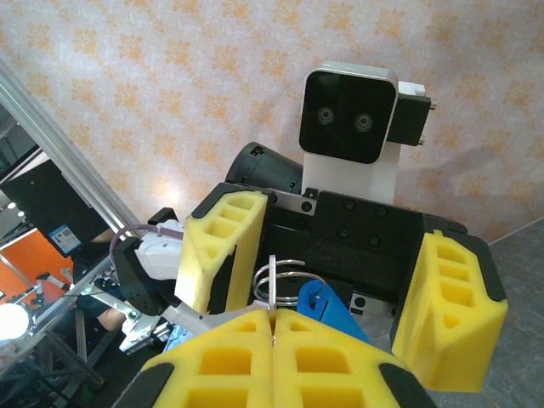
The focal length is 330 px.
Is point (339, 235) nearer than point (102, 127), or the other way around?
point (339, 235)

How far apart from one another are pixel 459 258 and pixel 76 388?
115.49 inches

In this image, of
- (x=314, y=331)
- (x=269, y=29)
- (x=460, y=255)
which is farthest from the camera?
(x=269, y=29)

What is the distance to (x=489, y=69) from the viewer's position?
61.5 centimetres

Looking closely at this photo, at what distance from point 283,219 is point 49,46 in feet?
2.392

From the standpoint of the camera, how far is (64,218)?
2.793 feet

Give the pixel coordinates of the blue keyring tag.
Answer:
(327,306)

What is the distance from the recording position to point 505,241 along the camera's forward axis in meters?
0.640

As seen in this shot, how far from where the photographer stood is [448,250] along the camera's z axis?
5.36 inches

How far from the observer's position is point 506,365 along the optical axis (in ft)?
1.492

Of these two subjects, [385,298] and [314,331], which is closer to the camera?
[314,331]

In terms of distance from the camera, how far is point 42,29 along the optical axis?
0.647 meters

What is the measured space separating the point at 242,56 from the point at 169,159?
263 millimetres

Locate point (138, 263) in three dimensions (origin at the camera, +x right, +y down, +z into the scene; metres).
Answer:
(-0.168, 0.077, 0.408)

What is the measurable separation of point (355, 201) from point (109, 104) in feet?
2.219

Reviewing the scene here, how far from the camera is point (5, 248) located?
3406 mm

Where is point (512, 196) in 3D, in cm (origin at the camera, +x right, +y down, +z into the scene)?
(50.0, -0.9, 69.3)

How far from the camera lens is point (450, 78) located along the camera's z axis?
625mm
